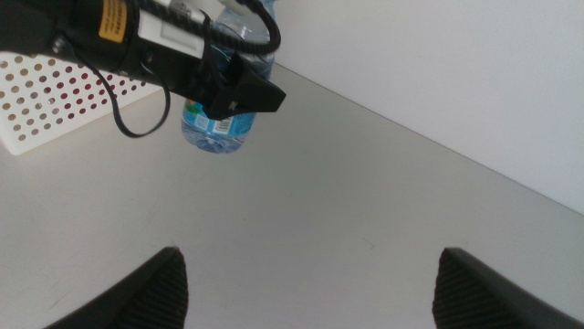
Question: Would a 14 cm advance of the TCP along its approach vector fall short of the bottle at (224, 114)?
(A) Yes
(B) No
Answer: (A) Yes

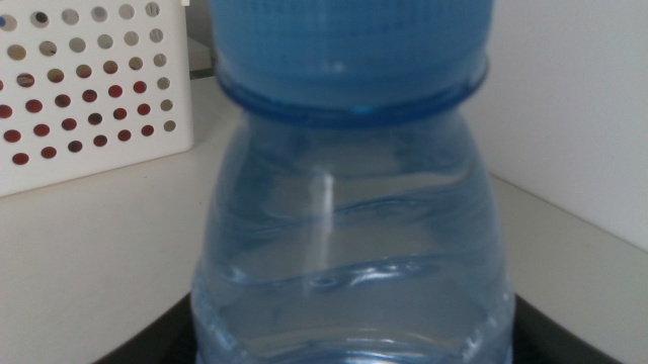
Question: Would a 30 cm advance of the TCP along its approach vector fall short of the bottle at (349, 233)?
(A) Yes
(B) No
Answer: (B) No

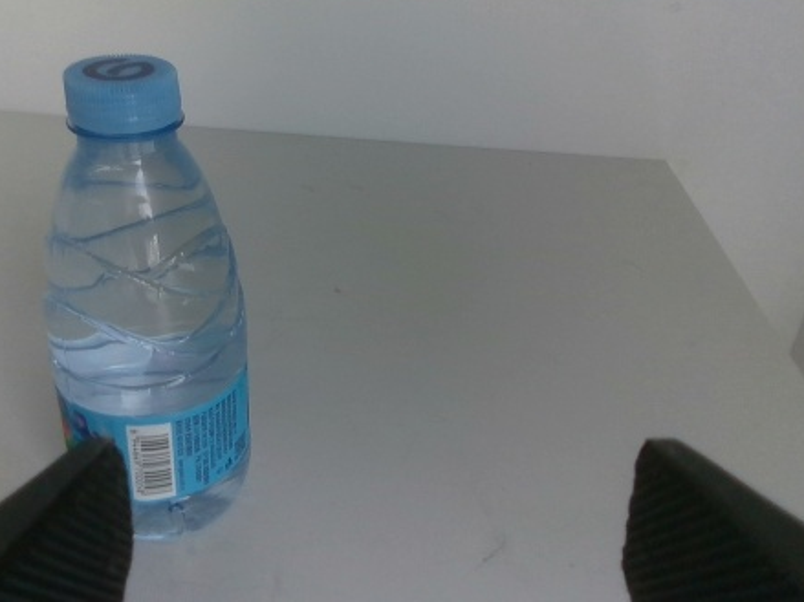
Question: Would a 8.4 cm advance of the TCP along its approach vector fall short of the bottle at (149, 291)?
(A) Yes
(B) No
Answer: (A) Yes

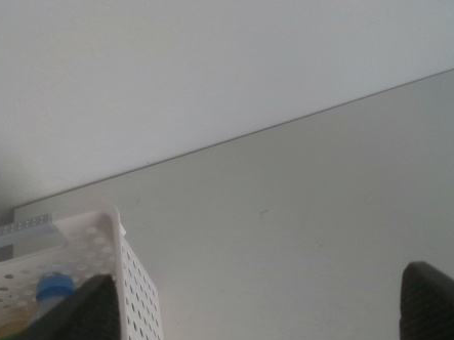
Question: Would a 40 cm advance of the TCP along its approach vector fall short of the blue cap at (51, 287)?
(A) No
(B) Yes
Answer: (A) No

